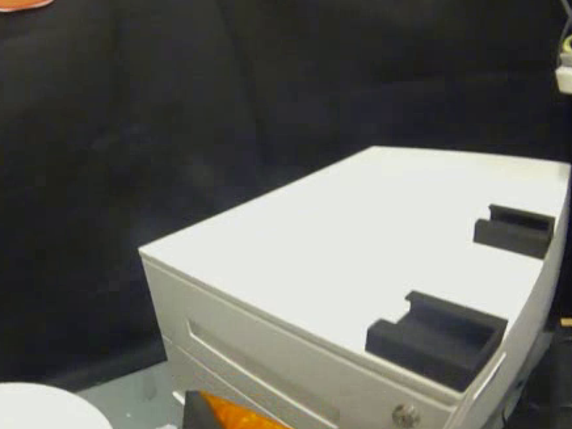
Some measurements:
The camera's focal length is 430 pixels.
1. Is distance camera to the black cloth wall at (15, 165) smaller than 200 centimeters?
Yes
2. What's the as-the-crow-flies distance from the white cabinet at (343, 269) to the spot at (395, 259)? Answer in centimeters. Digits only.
5.2
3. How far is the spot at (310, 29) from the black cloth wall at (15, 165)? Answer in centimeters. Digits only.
86.9
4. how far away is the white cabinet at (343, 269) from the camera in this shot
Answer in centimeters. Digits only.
39.1
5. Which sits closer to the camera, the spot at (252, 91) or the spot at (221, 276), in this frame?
spot at (221, 276)
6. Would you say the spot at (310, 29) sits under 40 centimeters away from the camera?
No
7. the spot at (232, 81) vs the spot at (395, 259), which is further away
spot at (232, 81)
